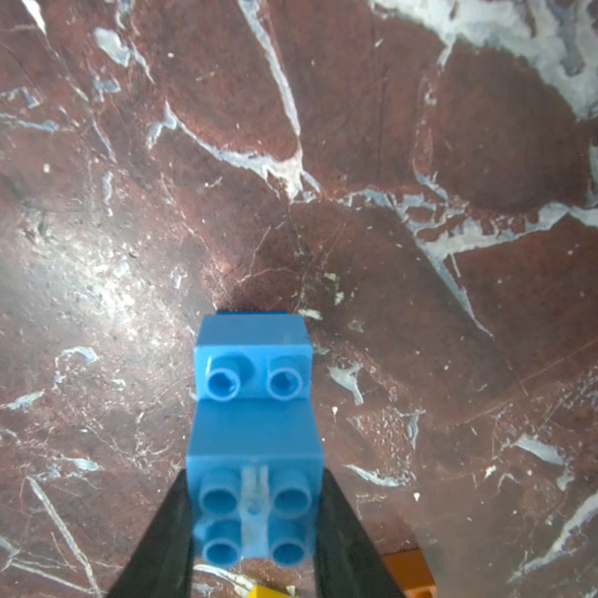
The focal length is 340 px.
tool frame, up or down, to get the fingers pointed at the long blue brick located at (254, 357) up
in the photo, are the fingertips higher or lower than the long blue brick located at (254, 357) lower
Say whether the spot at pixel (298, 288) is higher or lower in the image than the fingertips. higher
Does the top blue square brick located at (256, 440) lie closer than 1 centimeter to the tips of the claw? nope
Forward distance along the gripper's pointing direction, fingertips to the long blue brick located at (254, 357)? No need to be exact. 1 centimeter
